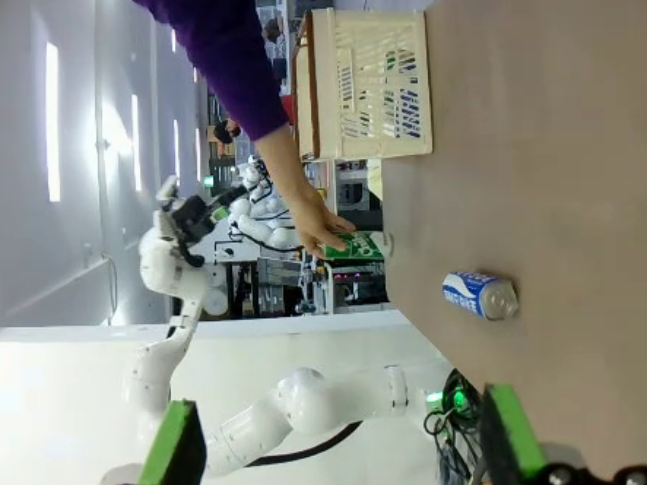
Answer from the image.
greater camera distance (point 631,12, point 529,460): point 631,12
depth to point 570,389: 475 millimeters
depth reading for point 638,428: 362 millimeters
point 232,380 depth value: 1503 millimeters
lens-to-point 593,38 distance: 387 millimeters
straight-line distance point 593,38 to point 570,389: 326 millimeters
